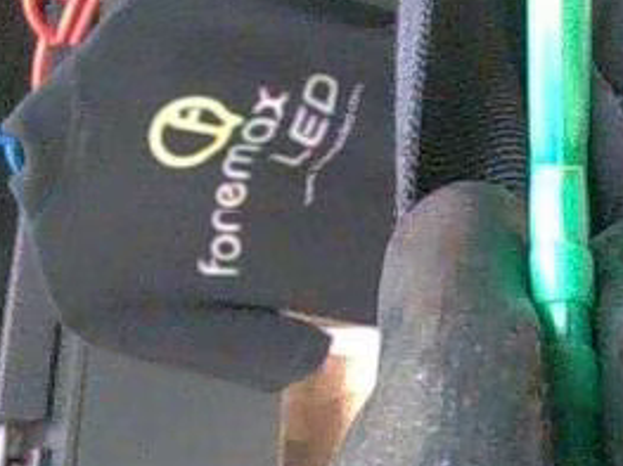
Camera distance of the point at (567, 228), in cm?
Around 7.8 cm
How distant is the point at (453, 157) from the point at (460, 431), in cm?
Around 5.1 cm
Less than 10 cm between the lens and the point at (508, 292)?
Yes
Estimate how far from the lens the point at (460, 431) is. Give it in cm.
Around 6.0 cm
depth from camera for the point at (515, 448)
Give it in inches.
Around 2.3 in
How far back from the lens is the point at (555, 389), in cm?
Around 6.9 cm
